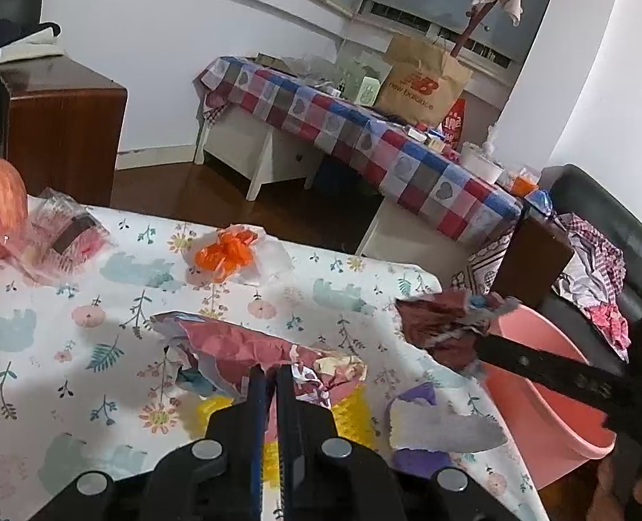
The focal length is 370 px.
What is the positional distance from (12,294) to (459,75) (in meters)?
1.58

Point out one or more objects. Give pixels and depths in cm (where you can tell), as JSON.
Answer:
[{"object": "yellow foam net", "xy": [356, 412]}, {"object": "purple-and-white scrap", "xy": [431, 427], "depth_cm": 20.0}, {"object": "pink bin", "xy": [546, 406], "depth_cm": 26.2}, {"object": "orange-and-clear bag", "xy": [233, 256]}, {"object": "crumpled pink wrapper", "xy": [251, 349], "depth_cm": 13.1}, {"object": "clear pink packet", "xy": [64, 238]}]

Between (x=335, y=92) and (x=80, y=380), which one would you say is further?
(x=335, y=92)

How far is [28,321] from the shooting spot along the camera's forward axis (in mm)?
181

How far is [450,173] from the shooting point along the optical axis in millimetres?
1051

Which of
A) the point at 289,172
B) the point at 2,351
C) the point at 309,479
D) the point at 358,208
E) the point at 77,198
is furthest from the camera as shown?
the point at 358,208

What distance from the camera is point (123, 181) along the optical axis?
4.157ft

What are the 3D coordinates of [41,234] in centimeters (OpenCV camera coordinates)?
(-18.3, -2.1, 19.4)

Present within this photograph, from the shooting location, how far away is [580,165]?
4.455ft

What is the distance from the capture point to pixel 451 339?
23.3 centimetres

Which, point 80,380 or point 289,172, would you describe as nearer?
point 80,380

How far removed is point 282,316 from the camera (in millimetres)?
292

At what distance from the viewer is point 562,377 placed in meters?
0.15

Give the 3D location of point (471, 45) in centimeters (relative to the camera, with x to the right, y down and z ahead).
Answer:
(78.6, -107.5, 153.0)

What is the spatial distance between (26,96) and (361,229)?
4.876 feet

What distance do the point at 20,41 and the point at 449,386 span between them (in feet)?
3.09

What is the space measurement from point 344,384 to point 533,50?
174.5 cm

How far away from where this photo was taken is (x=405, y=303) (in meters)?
0.24
